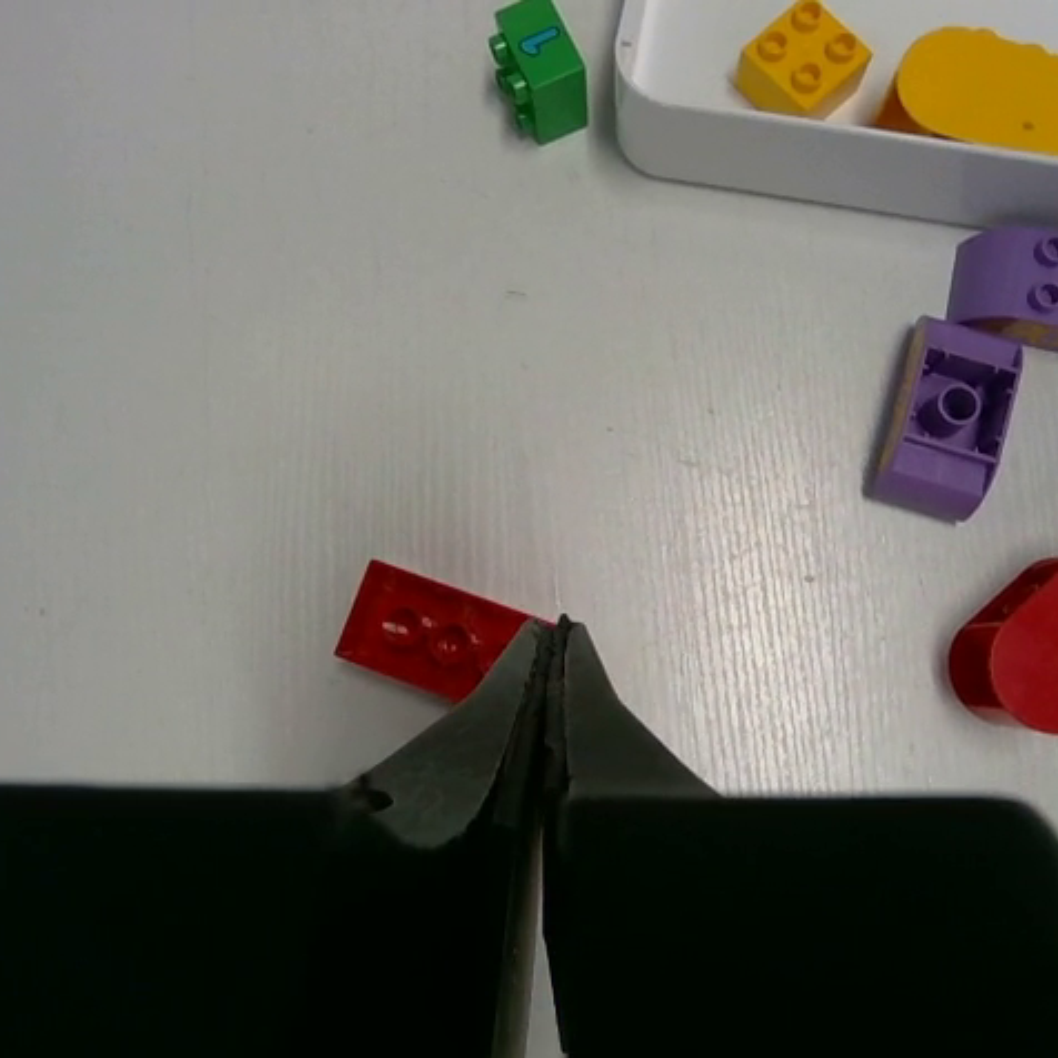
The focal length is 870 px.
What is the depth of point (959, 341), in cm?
27.4
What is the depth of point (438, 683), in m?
0.263
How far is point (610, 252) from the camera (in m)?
0.303
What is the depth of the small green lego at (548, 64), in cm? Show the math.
Actual span ≈ 2.8 cm
Opposite edges: (501, 88), (577, 50)
Apparent span = sqrt((577 - 501)^2 + (88 - 50)^2) = 85 px
Depth = focal length * actual span / apparent span = 870 * 2.8 / 85 = 28.7 cm
